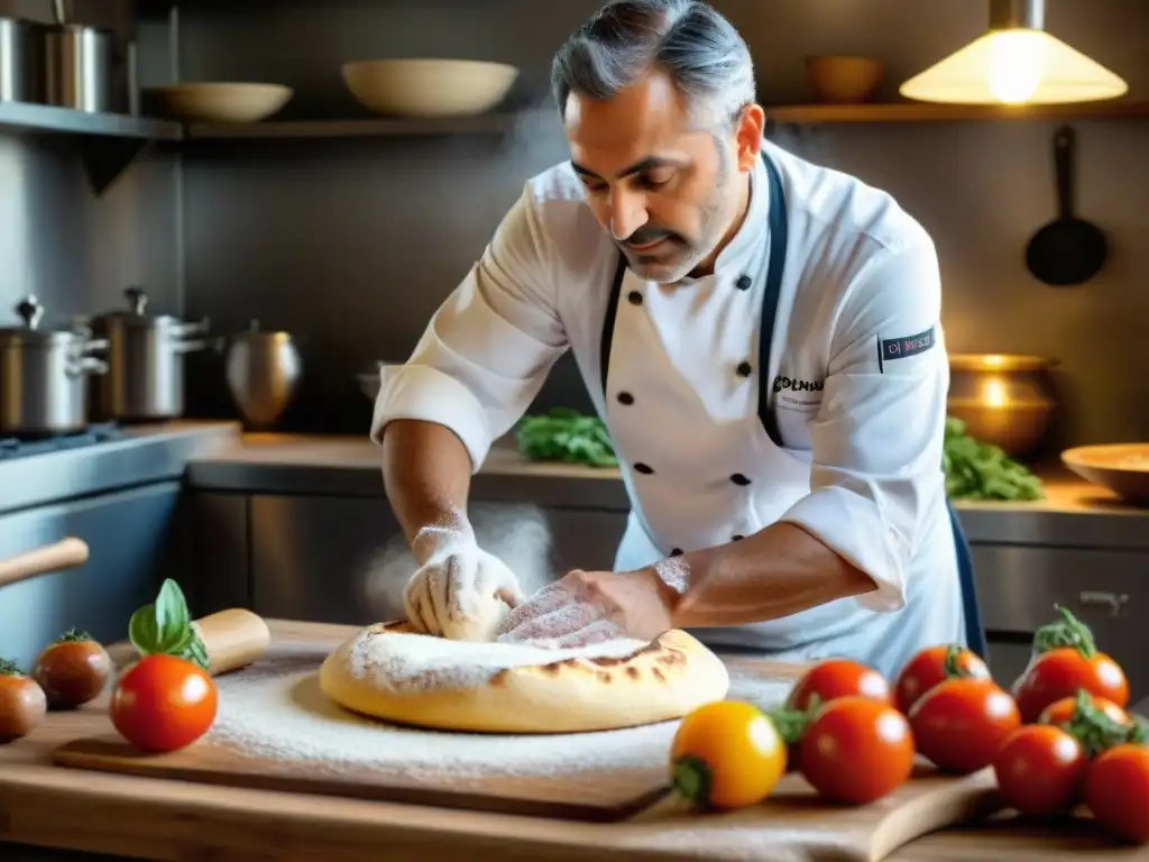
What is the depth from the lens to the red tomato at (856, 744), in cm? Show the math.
Edge pixels: (799, 750), (915, 750)
Physical size across the line of sight: about 9.3 cm
Apparent size = 915 - 799 = 116 px
Focal length: about 1720 px
Depth = focal length * physical size / apparent size = 1720 * 9.3 / 116 = 137.9 cm
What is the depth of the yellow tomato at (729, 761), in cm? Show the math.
Edge pixels: (669, 755), (788, 755)
Physical size across the line of sight: about 9.4 cm
Apparent size = 788 - 669 = 119 px
Depth = focal length * physical size / apparent size = 1720 * 9.4 / 119 = 135.9 cm
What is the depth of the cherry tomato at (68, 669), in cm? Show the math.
Edge pixels: (46, 699), (108, 653)
Physical size across the line of sight: about 7.7 cm
Apparent size = sqrt((108 - 46)^2 + (699 - 653)^2) = 77 px
Depth = focal length * physical size / apparent size = 1720 * 7.7 / 77 = 172.0 cm
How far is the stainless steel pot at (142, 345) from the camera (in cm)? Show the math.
Edge pixels: (139, 286), (139, 421)
Physical size across the line of sight: about 28.4 cm
Apparent size = 421 - 286 = 135 px
Depth = focal length * physical size / apparent size = 1720 * 28.4 / 135 = 361.8 cm
